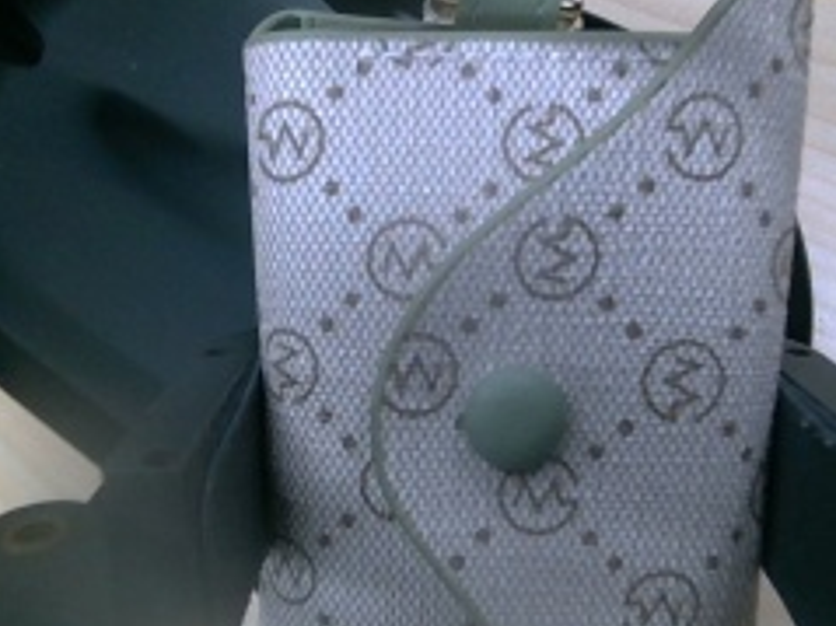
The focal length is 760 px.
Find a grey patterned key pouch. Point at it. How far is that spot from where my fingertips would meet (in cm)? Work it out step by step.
Where the fingertips would meet: pixel (489, 379), depth: about 11.2 cm
Grey patterned key pouch: pixel (526, 389), depth: about 7.5 cm
Ahead = object depth - fingertip depth = 7.5 - 11.2 = -3.7 cm
Right of the fingertips: about 0.1 cm
Down from the fingertips: about -0.1 cm
Straight-line distance = sqrt(ahead^2 + right^2 + down^2) = sqrt((-3.7)^2 + 0.1^2 + (-0.1)^2) = 3.7 cm
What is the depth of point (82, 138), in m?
0.252
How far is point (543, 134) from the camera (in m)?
0.072
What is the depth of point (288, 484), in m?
0.082
